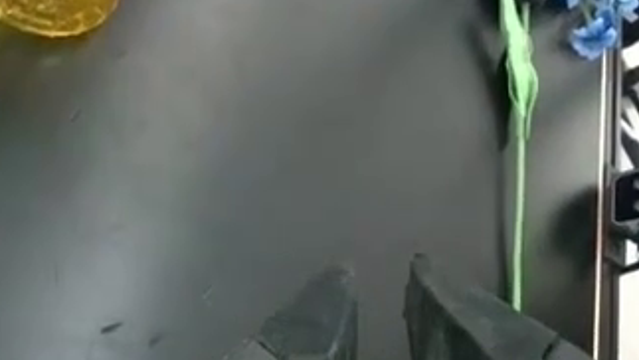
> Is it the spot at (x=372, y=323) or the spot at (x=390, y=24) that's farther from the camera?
spot at (x=390, y=24)
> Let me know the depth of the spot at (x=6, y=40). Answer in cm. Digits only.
28.1
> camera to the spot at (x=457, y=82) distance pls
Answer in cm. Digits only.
43.8
